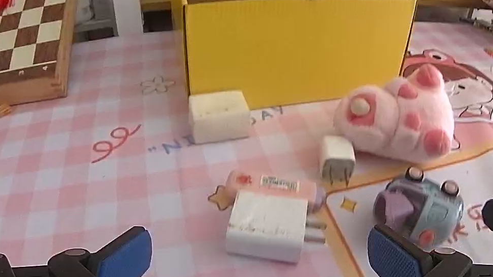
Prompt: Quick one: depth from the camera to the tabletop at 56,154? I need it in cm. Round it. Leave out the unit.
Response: 32

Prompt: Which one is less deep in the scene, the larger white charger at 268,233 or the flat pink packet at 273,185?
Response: larger white charger

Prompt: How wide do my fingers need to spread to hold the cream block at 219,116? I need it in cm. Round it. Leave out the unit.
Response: 5

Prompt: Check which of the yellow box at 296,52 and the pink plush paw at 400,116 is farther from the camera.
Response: yellow box

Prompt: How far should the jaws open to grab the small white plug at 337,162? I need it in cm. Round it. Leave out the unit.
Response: 3

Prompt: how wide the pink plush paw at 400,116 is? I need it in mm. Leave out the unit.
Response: 67

